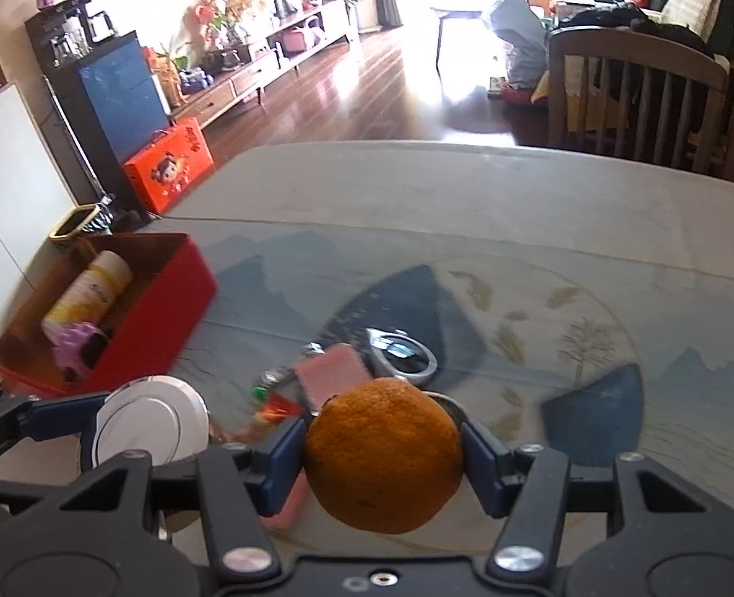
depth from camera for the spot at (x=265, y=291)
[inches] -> That's 16.2 inches.
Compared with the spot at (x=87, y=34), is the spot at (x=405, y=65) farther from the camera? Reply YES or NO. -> YES.
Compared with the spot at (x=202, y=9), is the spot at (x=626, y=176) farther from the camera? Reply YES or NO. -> NO.
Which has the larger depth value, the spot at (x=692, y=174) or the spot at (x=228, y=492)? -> The spot at (x=692, y=174), it's more distant.
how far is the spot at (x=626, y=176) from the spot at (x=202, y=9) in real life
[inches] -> Somewhere around 125.6 inches.
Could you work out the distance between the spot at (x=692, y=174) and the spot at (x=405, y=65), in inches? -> About 128.1 inches.
